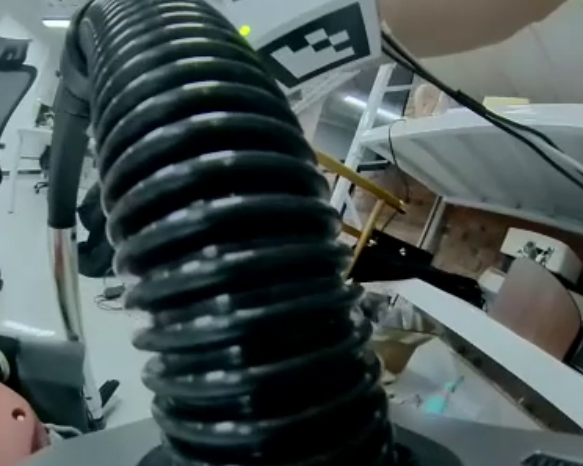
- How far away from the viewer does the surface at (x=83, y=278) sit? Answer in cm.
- 100.7cm
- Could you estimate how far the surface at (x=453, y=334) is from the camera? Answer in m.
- 0.885m
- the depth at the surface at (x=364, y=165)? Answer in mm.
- 1185mm
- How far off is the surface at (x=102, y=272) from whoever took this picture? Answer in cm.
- 108.5cm
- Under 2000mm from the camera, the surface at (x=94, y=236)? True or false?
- true
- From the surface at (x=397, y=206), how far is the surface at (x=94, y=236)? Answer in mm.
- 1529mm
